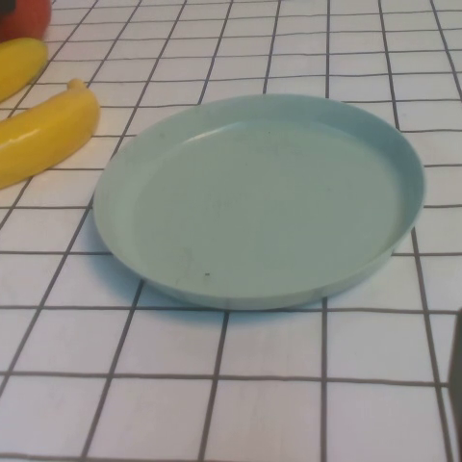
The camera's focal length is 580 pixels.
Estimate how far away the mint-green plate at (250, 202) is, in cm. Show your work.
Actual size ~ 19.4 cm
Edges: (94, 202), (422, 202)
Size in pixels = 422 - 94 = 328 px
Distance = focal length * actual size / size in pixels = 580 * 19.4 / 328 = 34.3 cm
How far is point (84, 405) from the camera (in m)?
0.273
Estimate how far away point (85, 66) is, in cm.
53.9
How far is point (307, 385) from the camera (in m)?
0.272
